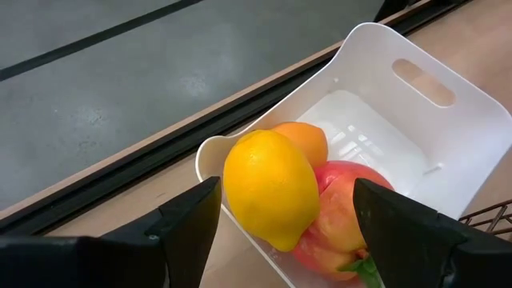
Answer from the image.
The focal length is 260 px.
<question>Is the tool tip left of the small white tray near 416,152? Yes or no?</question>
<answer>Yes.</answer>
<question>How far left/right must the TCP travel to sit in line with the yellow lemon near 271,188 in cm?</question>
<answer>Something like 0.4 cm left.</answer>
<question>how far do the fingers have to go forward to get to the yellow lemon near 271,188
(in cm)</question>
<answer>That'd be 1.9 cm.</answer>
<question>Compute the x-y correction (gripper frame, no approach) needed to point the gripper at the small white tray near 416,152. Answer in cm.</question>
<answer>Move the gripper 14.8 cm right and 3.8 cm down.</answer>
